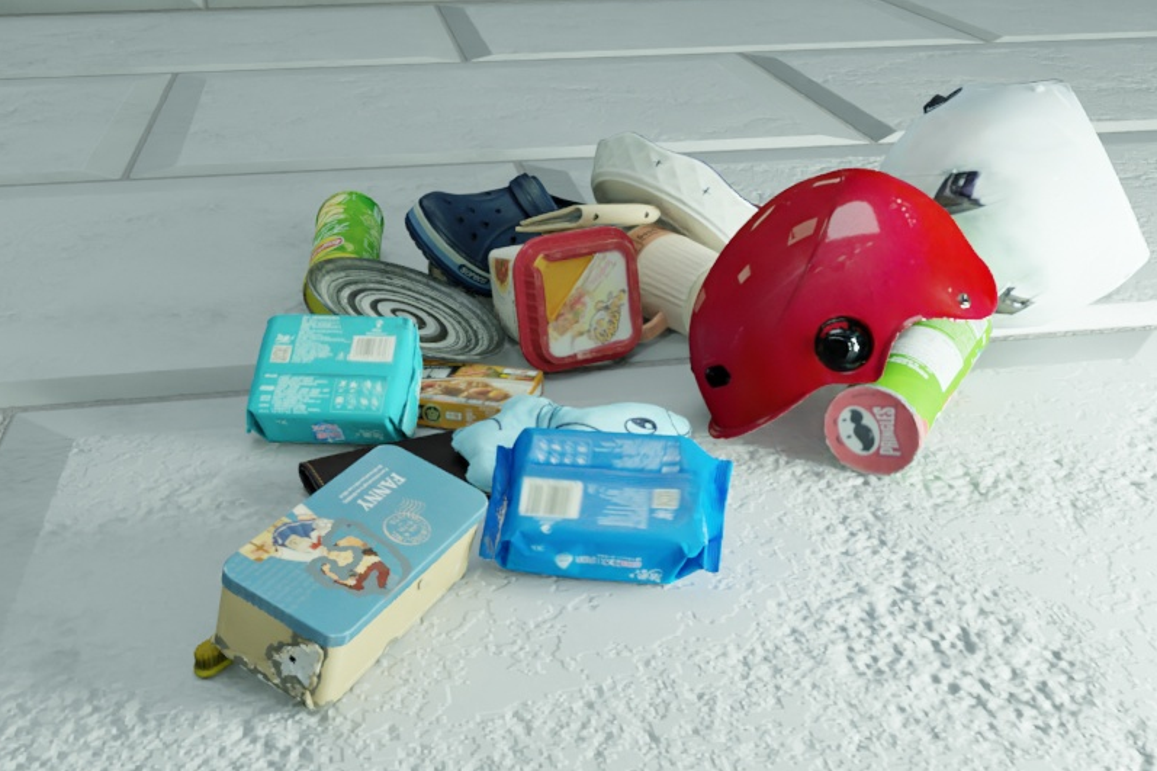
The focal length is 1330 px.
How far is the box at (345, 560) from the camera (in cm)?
78.6
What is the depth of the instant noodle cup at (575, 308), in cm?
116.8
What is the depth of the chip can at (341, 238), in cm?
130.7
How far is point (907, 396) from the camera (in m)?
1.00
